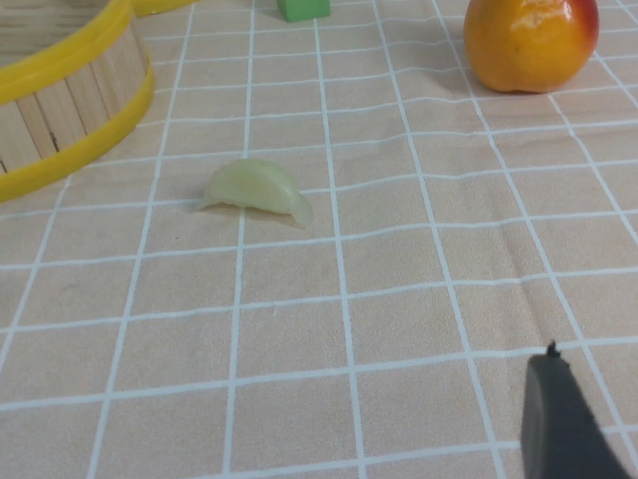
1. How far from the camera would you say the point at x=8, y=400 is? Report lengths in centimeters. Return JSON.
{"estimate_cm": 27.1}
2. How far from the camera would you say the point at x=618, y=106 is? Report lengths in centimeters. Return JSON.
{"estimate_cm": 38.2}
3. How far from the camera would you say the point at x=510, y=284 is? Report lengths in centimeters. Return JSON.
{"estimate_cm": 28.8}
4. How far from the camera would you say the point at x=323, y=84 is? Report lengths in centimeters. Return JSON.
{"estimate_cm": 43.0}
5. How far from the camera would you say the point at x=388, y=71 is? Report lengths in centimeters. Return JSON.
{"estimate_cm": 43.5}
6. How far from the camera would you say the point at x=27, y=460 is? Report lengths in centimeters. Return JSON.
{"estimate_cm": 25.0}
